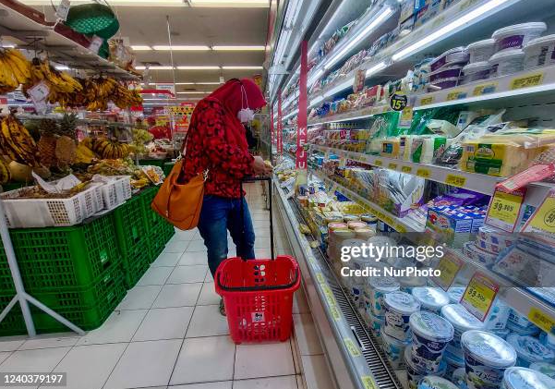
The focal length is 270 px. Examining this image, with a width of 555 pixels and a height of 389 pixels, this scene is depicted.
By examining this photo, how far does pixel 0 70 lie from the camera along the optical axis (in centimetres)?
147

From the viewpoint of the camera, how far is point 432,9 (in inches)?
43.2

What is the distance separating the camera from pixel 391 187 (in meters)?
1.45

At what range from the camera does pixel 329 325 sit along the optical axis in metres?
1.36

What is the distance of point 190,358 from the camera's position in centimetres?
167

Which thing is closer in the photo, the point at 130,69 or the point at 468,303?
the point at 468,303

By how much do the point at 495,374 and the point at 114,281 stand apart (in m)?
2.38

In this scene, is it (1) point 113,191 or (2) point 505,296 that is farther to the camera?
(1) point 113,191

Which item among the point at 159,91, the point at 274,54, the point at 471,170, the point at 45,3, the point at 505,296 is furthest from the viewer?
the point at 159,91

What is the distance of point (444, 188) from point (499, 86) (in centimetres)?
71

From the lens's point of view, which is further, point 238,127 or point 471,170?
point 238,127

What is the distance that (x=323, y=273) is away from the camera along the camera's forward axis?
1799 millimetres

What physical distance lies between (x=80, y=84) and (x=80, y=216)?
1274mm

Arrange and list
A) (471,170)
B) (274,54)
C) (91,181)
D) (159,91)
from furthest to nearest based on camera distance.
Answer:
(159,91) > (274,54) > (91,181) > (471,170)

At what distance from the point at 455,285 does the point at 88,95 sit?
308cm

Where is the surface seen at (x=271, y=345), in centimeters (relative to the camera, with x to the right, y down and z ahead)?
(-4, 98, 176)

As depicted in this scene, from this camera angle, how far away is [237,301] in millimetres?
1613

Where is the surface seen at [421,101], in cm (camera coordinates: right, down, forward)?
(58, -38, 108)

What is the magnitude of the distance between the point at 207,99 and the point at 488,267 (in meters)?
1.56

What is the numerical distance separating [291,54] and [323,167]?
1.50 meters

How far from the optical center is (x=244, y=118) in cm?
177

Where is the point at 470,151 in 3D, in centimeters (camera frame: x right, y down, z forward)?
(60, -14, 84)

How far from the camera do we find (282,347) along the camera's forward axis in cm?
173
